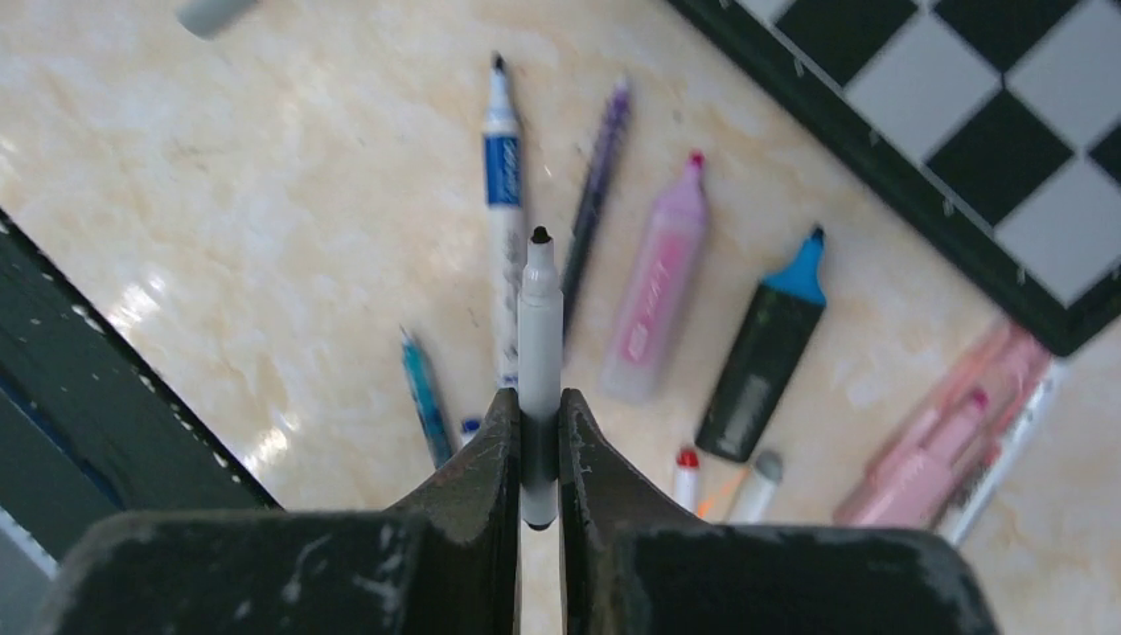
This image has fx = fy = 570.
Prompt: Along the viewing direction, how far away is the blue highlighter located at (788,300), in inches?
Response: Close to 8.4 inches.

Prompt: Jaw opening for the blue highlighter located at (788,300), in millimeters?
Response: It's about 24 millimeters across.

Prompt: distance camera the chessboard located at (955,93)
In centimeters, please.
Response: Looks like 19.1 centimeters.

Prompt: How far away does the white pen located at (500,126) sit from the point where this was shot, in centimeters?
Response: Close to 22.1 centimeters.

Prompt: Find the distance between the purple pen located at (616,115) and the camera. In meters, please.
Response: It's 0.221 meters away.

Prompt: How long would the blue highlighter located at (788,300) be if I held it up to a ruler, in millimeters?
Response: Looks like 97 millimeters.

